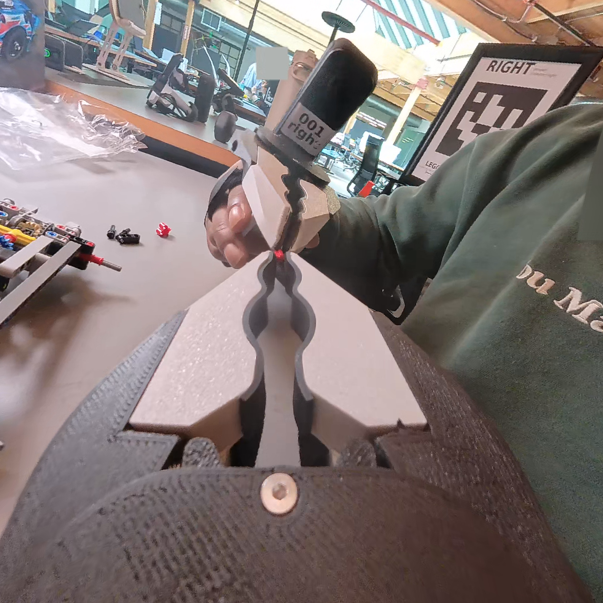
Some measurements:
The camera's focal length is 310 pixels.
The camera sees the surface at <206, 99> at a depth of 80 cm.
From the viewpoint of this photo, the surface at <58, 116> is 45 cm away.
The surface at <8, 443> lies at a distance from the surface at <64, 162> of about 44 cm.
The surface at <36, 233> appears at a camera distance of 21 cm.
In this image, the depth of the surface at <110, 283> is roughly 26 cm.
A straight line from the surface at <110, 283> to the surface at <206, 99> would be 78 cm long.
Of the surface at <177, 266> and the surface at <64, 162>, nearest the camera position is the surface at <177, 266>.
